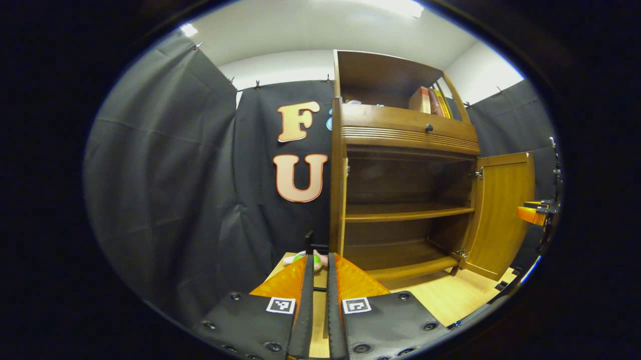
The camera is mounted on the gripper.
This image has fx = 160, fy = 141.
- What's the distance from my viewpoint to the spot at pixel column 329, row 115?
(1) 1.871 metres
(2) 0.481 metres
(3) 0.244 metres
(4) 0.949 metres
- 4
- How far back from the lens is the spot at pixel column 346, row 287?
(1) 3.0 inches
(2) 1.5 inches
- 1
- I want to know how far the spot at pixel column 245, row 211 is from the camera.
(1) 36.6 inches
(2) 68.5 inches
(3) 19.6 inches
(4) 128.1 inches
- 1
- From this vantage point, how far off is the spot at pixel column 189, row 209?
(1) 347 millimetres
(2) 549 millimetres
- 2
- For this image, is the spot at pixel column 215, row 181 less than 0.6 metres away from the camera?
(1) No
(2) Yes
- 1
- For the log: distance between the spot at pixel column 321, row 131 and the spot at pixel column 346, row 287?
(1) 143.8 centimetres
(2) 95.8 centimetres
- 2
